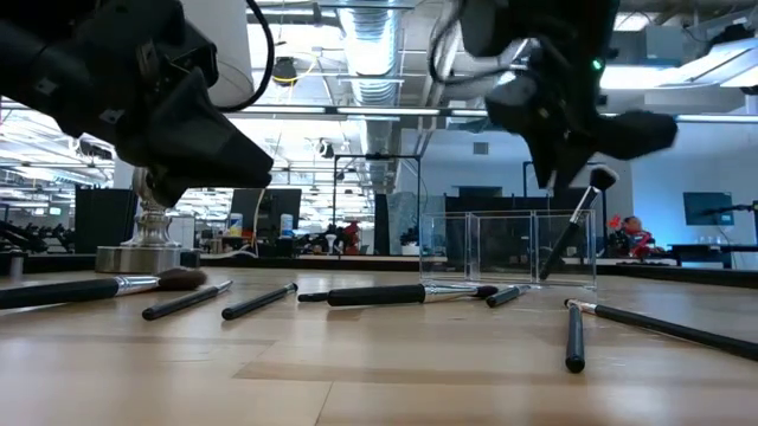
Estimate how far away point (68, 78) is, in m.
0.25
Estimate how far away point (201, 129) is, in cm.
26.2
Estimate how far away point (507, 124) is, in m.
0.34
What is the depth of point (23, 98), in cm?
25.6
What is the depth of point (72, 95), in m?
0.25
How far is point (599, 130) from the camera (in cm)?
31.5
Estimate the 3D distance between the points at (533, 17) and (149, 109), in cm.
28.1
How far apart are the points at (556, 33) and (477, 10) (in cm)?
7.8
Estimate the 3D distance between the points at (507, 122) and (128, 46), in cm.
27.8
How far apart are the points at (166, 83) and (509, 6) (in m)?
0.25
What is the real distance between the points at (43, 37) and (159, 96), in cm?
9.4
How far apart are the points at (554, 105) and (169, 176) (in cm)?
30.1
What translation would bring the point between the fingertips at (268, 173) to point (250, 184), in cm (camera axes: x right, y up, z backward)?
-1.5, -0.8, -0.4
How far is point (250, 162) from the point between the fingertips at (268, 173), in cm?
2.2
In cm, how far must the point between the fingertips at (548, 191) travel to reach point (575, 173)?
3.5
